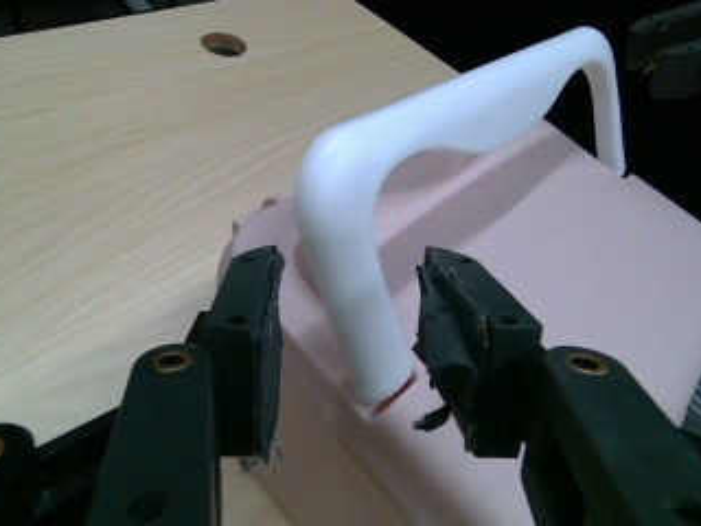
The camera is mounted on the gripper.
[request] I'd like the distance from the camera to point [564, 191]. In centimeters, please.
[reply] 23.3
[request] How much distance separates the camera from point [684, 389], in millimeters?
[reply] 190
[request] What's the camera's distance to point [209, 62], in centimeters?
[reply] 47.9
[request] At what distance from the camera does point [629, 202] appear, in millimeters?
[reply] 244
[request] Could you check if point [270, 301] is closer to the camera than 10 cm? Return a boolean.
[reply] true
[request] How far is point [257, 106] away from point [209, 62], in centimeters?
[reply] 8.0
